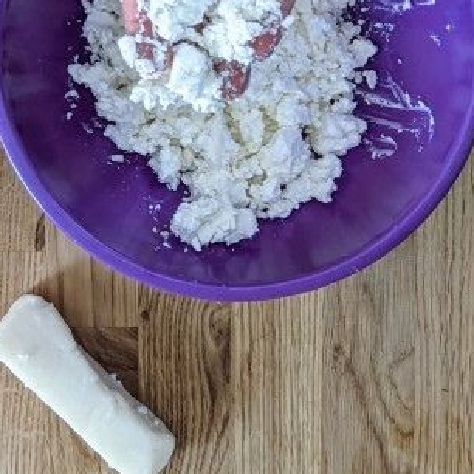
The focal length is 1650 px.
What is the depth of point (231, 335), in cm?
79.6
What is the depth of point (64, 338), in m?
0.784
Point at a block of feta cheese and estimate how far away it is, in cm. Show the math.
Pixel: (81, 391)
Edges: (6, 313), (158, 471)
Apparent size = sqrt((158 - 6)**2 + (471 - 313)**2) = 219 px
Physical size ~ 10.3 cm
Depth = focal length * physical size / apparent size = 1650 * 10.3 / 219 = 77.6 cm
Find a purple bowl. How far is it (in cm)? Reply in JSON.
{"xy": [132, 191], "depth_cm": 77.5}
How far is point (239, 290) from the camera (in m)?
0.720
